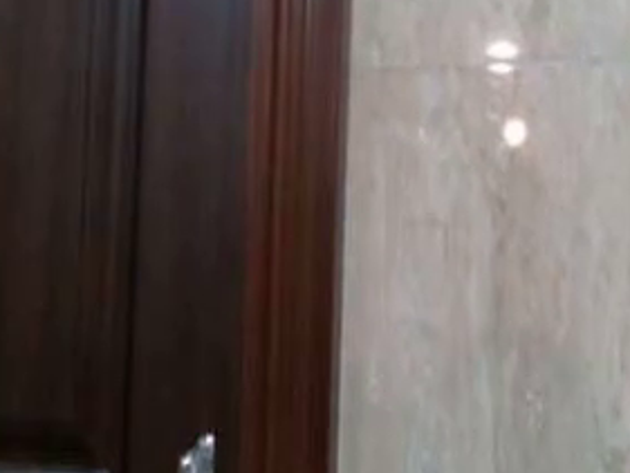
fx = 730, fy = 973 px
how far is it point (34, 288) to point (288, 303)
[metres] about 0.267 meters
Can you tell how much farther the camera is from point (23, 77) than from point (386, 274)? [metres] about 0.199 meters
Find the depth of point (72, 462). [metres] about 0.558 meters
Distance of point (288, 303) from the lens? [metres] about 0.399 meters
need distance point (146, 422) to point (72, 462)
[metres] about 0.064 meters
